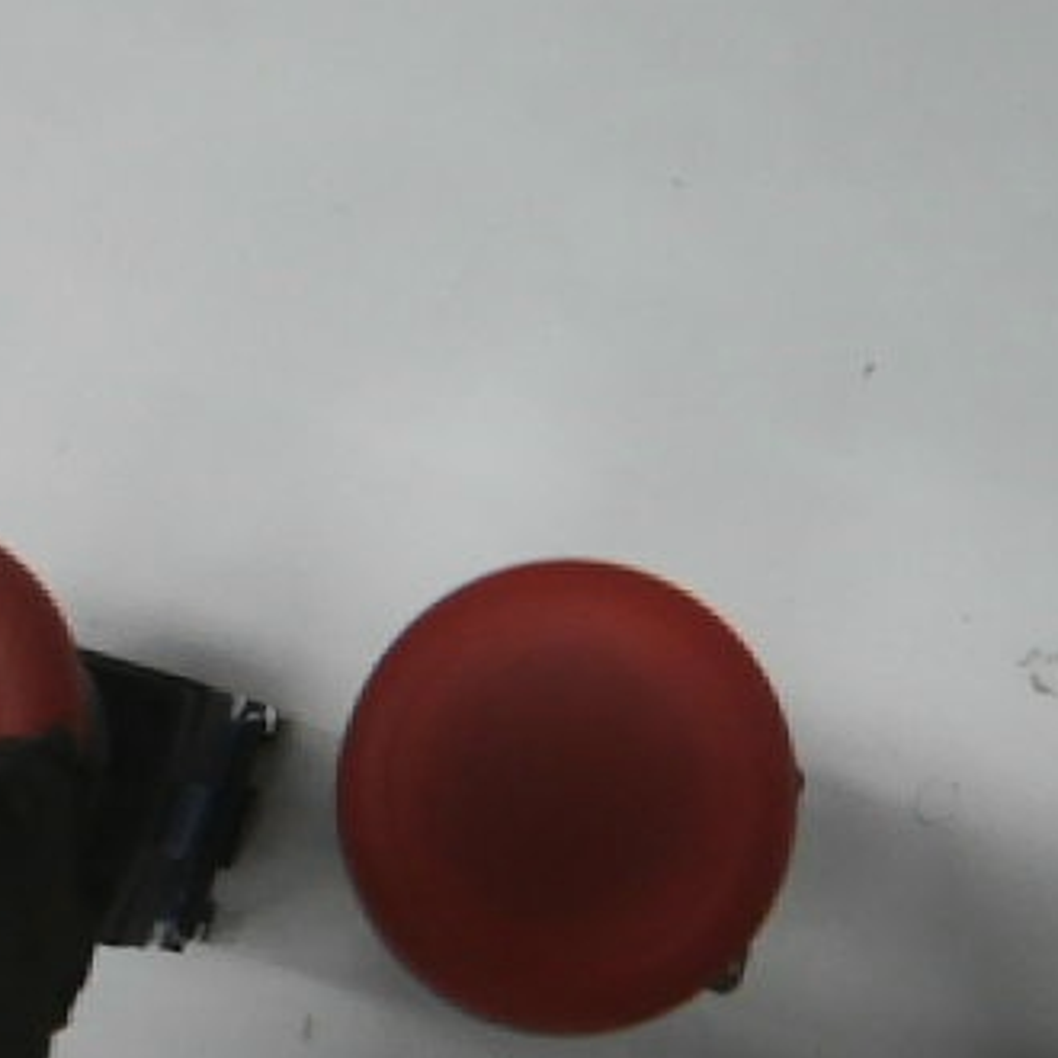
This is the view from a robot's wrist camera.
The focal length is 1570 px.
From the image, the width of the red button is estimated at 3.8 centimeters.
